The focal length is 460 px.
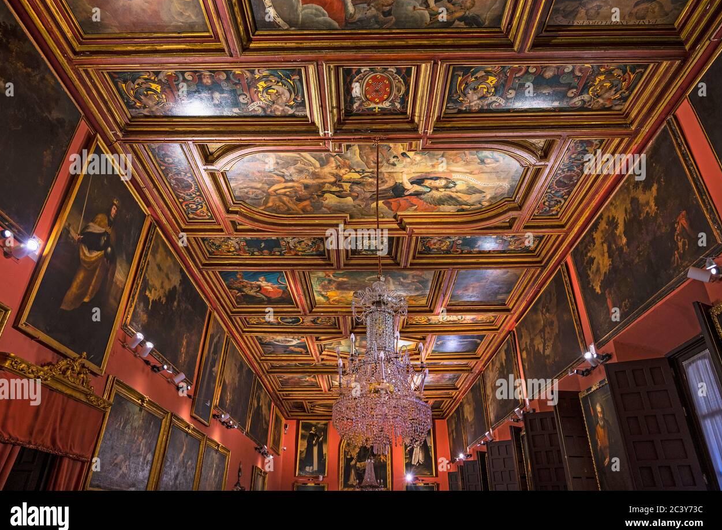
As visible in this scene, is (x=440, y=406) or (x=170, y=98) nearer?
(x=170, y=98)

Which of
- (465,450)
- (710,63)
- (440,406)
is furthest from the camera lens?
(440,406)

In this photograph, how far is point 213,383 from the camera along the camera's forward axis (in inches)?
497

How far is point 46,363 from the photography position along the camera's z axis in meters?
5.85

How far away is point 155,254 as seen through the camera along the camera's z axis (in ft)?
29.9

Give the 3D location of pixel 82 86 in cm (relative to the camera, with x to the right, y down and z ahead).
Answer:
(-389, -250, 640)

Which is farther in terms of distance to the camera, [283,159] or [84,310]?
[283,159]

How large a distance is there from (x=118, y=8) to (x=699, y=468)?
980 cm

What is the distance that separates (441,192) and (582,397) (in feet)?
16.7

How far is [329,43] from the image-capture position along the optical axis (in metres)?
6.07

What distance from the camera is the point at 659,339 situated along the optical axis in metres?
7.51

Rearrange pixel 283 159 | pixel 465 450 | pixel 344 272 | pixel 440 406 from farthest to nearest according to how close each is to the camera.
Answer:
pixel 440 406 > pixel 465 450 > pixel 344 272 > pixel 283 159

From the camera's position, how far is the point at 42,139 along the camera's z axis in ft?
18.6

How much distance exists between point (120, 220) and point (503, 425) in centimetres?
1243

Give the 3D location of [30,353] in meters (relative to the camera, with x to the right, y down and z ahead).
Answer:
(-4.04, 1.08, 5.59)

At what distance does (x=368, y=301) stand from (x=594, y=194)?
15.5 feet

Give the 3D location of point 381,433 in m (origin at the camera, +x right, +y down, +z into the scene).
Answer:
(0.39, 3.29, 8.93)

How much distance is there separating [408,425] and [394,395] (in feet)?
2.27

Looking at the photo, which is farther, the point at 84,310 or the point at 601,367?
the point at 601,367

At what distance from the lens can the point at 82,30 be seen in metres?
5.90

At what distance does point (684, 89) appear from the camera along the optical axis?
6.34m

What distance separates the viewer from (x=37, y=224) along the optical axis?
563cm

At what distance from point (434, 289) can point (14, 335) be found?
9.28 metres
